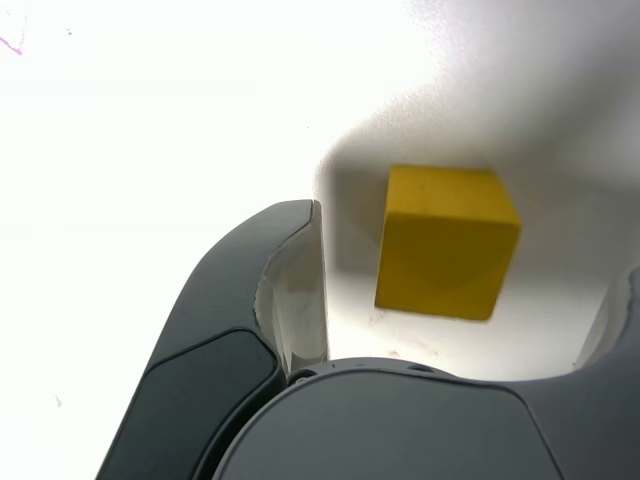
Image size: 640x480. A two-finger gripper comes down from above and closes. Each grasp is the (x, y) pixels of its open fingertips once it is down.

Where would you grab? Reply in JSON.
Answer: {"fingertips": [[325, 211], [565, 206]]}

